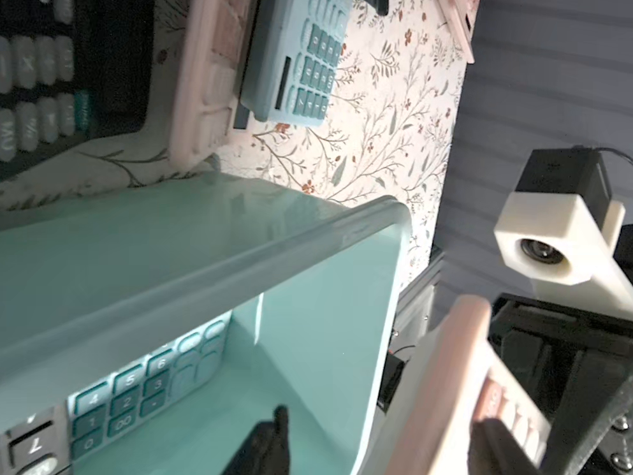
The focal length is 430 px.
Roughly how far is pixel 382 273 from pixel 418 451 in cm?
16.8

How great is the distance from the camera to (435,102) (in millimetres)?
577

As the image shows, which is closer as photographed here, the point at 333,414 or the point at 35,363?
the point at 35,363

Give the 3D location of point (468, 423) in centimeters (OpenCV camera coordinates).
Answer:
(4.0, 4.5, 11.2)

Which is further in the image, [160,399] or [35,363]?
[160,399]

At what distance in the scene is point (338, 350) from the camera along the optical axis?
0.996 ft

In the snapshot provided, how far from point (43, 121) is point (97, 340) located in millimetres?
103

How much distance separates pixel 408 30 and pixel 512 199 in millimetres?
354

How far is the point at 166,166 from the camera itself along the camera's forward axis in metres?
0.284

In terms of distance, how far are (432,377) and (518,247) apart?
0.085 metres

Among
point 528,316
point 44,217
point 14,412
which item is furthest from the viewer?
point 44,217

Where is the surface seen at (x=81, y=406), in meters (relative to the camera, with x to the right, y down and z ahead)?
(-0.130, 0.088, 0.273)

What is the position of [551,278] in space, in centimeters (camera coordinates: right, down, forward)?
(9.7, 1.6, 16.8)

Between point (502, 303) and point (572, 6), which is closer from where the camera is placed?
point (502, 303)

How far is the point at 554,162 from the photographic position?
0.159 metres

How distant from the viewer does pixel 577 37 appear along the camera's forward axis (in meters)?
0.583

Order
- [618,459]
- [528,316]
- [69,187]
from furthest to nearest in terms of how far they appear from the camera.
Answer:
[69,187], [528,316], [618,459]

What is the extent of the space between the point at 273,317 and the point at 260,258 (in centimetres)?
18.2

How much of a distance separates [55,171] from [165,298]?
14.6cm

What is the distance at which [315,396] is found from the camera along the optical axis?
32.8 centimetres

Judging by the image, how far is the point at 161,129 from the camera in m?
0.269

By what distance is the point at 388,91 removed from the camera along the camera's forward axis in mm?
464

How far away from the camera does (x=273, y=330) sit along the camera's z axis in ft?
1.110
